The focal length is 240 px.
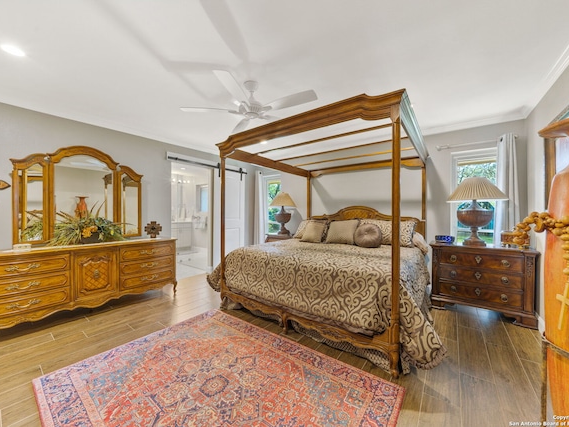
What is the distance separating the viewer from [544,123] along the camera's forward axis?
2495 millimetres

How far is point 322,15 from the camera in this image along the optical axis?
157 centimetres

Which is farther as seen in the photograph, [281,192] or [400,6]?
[281,192]

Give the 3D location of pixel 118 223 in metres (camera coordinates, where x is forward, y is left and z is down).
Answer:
(3.40, 2.42, 0.15)

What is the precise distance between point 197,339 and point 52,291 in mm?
1688

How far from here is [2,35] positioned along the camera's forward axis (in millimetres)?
1655

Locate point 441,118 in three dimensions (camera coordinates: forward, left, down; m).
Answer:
(3.28, -2.06, -1.25)

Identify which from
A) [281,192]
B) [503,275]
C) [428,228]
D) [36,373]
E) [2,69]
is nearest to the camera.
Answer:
[36,373]

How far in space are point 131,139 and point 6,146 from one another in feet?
4.42

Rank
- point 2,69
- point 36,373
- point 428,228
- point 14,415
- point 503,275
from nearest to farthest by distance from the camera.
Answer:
1. point 14,415
2. point 36,373
3. point 2,69
4. point 503,275
5. point 428,228

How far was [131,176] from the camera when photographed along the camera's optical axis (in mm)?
3585

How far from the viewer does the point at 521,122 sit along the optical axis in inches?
123

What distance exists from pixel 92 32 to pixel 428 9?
7.44 feet

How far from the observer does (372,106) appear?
1.78 metres

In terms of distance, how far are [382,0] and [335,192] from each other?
3.07 m

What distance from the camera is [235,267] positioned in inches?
111

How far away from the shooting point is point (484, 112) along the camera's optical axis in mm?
3093

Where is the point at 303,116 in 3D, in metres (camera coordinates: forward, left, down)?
(2.04, -0.15, -0.82)

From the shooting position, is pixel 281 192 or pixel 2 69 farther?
pixel 281 192

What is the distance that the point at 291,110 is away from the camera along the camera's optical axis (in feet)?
9.67

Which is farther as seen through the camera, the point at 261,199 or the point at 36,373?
the point at 261,199

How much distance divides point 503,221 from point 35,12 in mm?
4780

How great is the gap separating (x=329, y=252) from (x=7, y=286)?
10.6 ft
